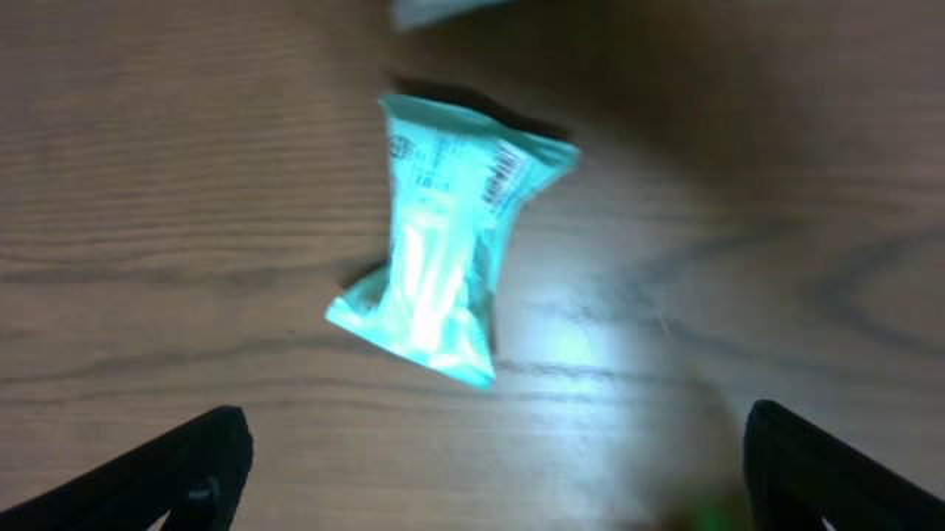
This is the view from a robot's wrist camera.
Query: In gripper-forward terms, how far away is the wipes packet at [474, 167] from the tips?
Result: 12.6 cm
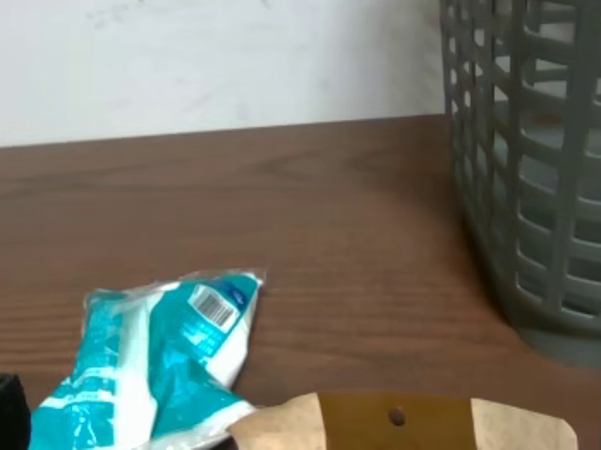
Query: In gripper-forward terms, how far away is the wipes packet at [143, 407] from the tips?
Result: 12.1 cm
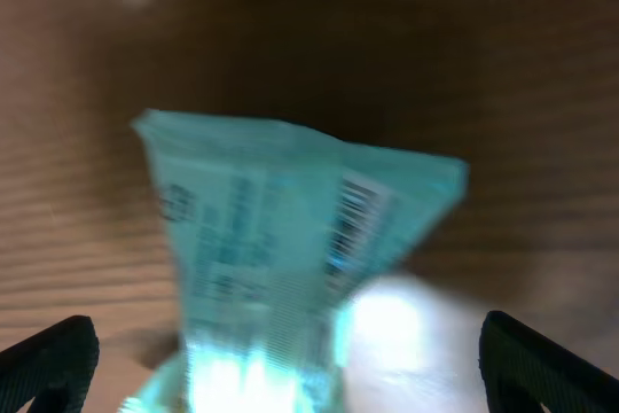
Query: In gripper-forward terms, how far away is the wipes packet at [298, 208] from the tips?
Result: 1.2 cm
